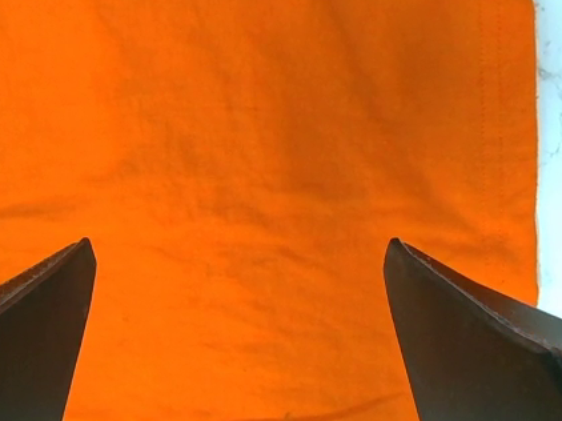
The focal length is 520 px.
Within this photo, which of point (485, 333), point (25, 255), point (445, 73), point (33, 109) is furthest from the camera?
point (25, 255)

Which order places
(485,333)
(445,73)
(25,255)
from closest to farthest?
(485,333)
(445,73)
(25,255)

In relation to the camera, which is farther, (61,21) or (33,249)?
(33,249)

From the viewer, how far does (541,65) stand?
217 millimetres

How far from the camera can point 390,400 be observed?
0.26 meters

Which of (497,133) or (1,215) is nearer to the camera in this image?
(497,133)

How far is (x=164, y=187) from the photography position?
250 millimetres

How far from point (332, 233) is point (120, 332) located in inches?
4.91

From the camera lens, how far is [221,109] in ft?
0.78

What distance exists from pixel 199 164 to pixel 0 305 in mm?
155

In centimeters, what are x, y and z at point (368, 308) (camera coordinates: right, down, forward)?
(4.1, 4.6, 25.1)

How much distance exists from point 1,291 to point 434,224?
182mm

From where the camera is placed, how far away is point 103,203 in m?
0.26

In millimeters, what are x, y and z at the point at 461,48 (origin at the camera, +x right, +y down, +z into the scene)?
(74, -67, 217)

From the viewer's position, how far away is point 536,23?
0.697 feet

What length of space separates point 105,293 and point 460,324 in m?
0.21

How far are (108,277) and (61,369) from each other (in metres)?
0.15

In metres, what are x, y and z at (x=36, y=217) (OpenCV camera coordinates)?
(-0.128, 0.004, 0.264)

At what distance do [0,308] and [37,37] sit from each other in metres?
0.19

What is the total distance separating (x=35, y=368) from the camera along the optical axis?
4.23 inches

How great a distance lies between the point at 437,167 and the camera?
0.23 m

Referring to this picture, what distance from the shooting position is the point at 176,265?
0.26 metres
